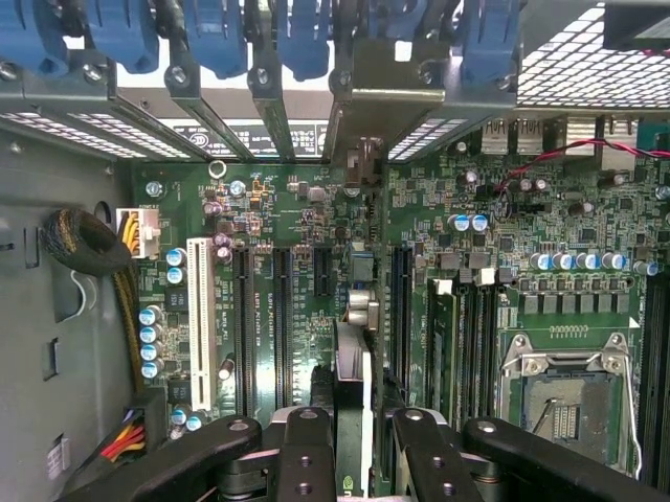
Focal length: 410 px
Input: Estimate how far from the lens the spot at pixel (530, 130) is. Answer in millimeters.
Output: about 199 mm
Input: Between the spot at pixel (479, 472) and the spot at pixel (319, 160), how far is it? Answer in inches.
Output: about 6 in
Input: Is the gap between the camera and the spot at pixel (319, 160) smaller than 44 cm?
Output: yes
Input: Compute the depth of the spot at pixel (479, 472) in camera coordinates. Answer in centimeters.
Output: about 9 cm
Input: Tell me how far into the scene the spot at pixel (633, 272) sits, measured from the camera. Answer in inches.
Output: about 9 in
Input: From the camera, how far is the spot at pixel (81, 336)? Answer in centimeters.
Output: about 17 cm
